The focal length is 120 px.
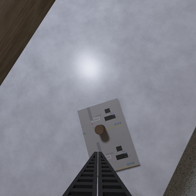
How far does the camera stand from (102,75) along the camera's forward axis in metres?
0.371

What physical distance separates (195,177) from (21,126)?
106.2 centimetres

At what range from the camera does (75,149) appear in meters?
0.343

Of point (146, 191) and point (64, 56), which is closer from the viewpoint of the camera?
point (146, 191)

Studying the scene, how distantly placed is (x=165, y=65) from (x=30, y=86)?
41.8 centimetres

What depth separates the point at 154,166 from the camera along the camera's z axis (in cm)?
30.6

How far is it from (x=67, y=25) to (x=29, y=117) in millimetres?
331

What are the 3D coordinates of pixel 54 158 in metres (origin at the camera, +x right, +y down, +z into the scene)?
(-0.122, 0.170, 0.348)

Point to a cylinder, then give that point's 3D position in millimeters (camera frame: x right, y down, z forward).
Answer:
(99, 129), at (5, 75, 294)

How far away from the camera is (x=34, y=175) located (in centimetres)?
34.8

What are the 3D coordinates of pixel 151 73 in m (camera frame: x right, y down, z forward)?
(0.151, -0.070, 0.349)

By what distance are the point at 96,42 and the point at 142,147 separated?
0.334 meters

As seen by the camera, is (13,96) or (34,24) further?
(34,24)

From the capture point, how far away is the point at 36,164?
35.3 cm

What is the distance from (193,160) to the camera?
2.704 ft

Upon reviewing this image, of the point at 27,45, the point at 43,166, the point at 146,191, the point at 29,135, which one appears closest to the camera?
the point at 146,191

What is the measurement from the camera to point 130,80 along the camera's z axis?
35.5cm

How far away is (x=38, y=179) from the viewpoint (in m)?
0.344

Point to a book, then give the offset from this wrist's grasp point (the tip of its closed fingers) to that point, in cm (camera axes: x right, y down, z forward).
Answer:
(112, 136), offset (3.8, 3.4, 17.6)
